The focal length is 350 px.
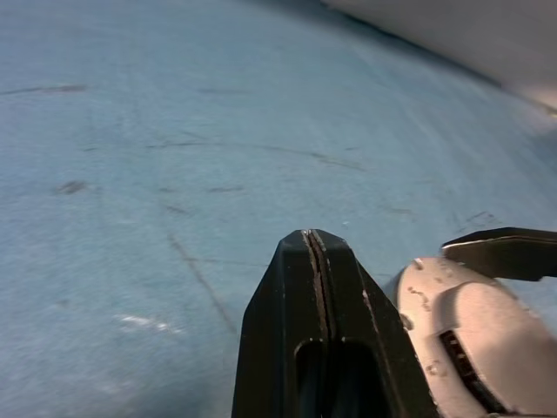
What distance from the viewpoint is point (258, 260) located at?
15.8cm

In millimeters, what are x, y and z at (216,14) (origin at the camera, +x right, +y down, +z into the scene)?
(-55, -174, 298)

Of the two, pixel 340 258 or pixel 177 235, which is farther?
pixel 177 235

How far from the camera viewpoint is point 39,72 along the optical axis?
16.9 centimetres

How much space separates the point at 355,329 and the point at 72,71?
0.638 feet

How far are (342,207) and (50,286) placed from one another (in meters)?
0.151

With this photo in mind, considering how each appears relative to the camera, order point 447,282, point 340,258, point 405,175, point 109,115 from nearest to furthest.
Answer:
point 340,258 → point 447,282 → point 109,115 → point 405,175

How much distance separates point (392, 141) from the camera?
0.967ft

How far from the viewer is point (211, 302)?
0.135 metres

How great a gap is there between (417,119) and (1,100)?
1.103ft

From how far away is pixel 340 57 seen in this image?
0.363 m

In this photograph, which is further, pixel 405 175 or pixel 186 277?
pixel 405 175

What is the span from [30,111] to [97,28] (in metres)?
0.092

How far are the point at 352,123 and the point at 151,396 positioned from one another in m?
0.243

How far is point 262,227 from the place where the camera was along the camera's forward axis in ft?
0.561

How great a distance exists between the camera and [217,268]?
0.478 feet

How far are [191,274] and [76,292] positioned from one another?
0.041 m

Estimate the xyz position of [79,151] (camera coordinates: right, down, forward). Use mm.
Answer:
(-88, -27, 151)

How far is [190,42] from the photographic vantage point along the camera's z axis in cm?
25.1

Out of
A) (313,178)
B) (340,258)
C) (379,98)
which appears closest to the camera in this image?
(340,258)

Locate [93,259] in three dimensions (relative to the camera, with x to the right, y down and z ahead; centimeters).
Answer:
(-6.8, 1.8, 12.5)

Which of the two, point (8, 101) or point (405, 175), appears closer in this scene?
point (8, 101)

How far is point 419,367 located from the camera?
0.059m
